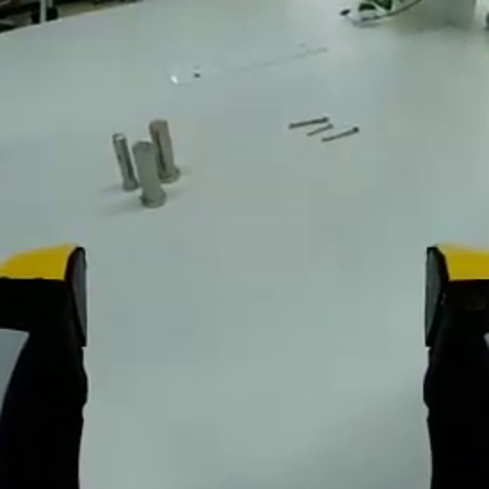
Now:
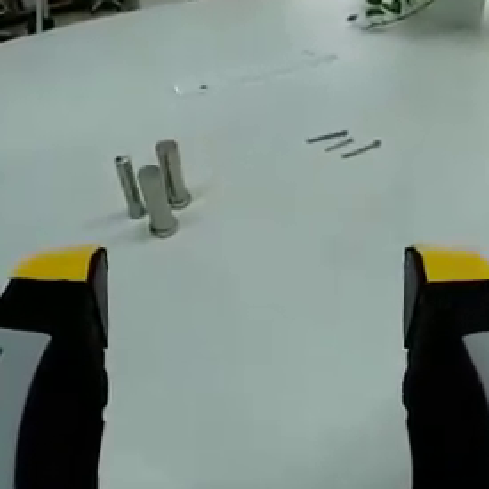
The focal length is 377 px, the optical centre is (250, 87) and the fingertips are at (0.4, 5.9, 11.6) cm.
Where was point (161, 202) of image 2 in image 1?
[152, 176]
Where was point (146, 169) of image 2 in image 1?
[139, 145]
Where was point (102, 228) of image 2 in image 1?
[97, 199]
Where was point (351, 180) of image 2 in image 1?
[333, 165]
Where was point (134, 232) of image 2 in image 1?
[127, 203]
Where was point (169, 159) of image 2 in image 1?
[161, 137]
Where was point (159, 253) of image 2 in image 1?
[149, 224]
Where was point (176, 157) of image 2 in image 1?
[167, 135]
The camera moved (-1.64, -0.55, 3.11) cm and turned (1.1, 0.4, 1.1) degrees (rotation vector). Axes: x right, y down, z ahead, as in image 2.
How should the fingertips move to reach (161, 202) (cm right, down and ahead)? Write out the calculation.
Same point in image 1: (152, 176)
Lens distortion: too large to triangulate
Depth ~ 29.2 cm
Right of the camera ~ -7.3 cm
Down from the camera ~ 9.4 cm
From the fingertips = (right, down, depth) - fingertips = (-7.3, 9.4, 29.2) - (0.4, 5.9, 11.6) = (-7.7, 3.5, 17.6) cm
Between the fingers? no
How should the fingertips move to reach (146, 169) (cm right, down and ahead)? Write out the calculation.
Same point in image 1: (139, 145)
Lens distortion: too large to triangulate
Depth ~ 28.5 cm
Right of the camera ~ -8.2 cm
Down from the camera ~ 6.5 cm
From the fingertips = (right, down, depth) - fingertips = (-8.2, 6.5, 28.5) - (0.4, 5.9, 11.6) = (-8.6, 0.6, 16.9) cm
Between the fingers? no
